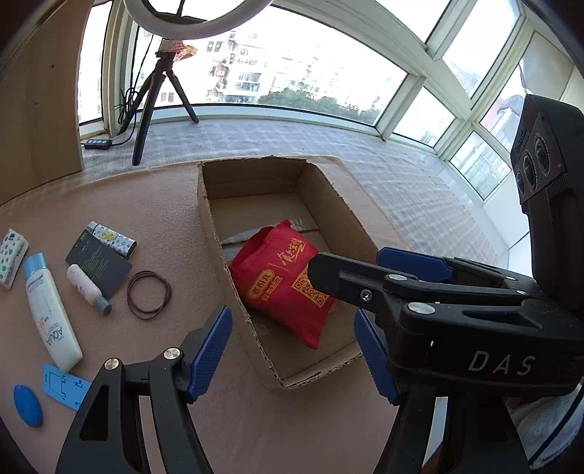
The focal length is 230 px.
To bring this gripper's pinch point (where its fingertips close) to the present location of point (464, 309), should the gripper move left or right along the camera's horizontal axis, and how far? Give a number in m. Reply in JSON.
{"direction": "right", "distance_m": 0.049}

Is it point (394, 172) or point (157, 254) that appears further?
point (394, 172)

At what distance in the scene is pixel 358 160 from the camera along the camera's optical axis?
0.556 meters

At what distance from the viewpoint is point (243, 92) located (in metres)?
0.455

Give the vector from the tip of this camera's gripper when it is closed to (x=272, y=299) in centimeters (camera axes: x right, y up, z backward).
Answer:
(-1.9, -1.2, -7.3)

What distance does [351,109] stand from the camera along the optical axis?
0.658 meters

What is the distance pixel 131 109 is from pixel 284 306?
43.5 centimetres

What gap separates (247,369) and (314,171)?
27.3cm

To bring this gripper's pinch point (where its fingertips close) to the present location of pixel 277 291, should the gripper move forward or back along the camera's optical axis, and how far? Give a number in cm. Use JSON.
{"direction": "forward", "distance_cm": 7.4}

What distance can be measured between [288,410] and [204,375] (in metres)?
0.153

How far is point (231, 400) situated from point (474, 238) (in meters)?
0.867

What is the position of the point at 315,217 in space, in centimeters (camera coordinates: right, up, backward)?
(3.4, 4.6, -33.1)

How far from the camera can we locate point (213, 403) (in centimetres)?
16.2

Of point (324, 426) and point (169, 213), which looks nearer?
point (324, 426)

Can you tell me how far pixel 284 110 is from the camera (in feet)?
1.798

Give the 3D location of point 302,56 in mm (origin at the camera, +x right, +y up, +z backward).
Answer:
(25, 502, -426)

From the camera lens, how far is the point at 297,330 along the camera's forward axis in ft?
0.650

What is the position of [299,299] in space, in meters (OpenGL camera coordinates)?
(0.006, -0.046, -0.201)

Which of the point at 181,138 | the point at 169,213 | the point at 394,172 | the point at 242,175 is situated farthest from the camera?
the point at 394,172

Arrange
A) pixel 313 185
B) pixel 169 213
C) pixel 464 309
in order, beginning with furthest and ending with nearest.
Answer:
pixel 313 185 > pixel 169 213 > pixel 464 309

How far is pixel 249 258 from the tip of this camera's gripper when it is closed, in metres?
0.110

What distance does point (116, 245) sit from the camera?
199 millimetres

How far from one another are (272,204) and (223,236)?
97 millimetres

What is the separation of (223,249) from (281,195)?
0.453ft

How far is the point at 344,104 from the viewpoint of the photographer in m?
0.624

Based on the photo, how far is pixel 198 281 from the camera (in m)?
0.227

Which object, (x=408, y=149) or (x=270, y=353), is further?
(x=408, y=149)
